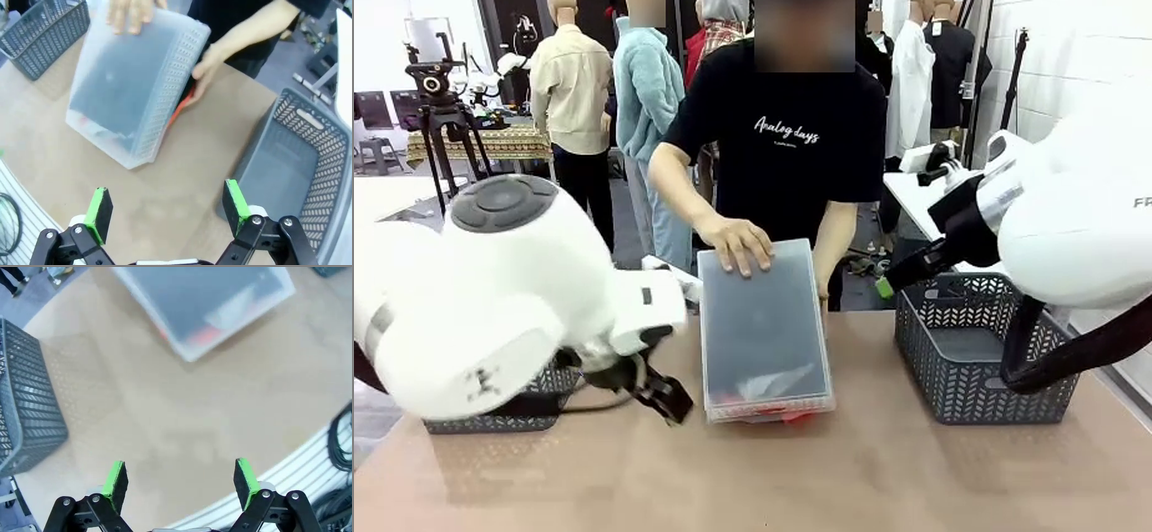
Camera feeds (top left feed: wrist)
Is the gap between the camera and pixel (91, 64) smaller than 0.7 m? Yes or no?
yes
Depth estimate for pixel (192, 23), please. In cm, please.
25.3 cm
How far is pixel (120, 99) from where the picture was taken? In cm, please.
32.5 cm
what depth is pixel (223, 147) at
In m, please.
0.451 m
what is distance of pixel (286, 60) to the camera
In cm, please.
178.6 cm
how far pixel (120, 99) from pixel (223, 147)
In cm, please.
25.3 cm
